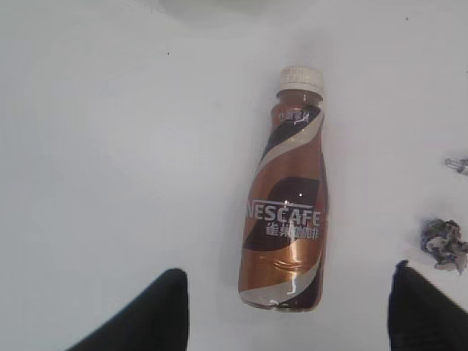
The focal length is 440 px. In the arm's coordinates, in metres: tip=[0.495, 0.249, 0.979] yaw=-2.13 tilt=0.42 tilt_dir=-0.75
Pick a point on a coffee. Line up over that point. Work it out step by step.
Coffee: pixel (287, 207)
Where the gripper would land: (264, 244)
Gap right in the picture ≈ 0.015 m
Gap up in the picture ≈ 0.023 m
Picture right, in the arm's axes = (cos(yaw), sin(yaw)) = (cos(-2.13), sin(-2.13)) = (-0.531, -0.848)
Picture up, in the arm's axes = (-sin(yaw), cos(yaw)) = (0.848, -0.531)
Move = gap right × picture right + gap up × picture up = 0.015 × (-0.531, -0.848) + 0.023 × (0.848, -0.531) = (0.012, -0.025) m
New position = tip + move = (0.495, 0.249) + (0.012, -0.025) = (0.507, 0.224) m
Distance to move = √(0.012² + (-0.025)²) = 0.028 m
Lined up before moving (within 0.02 m)? 0.028 ≥ 0.02, so no
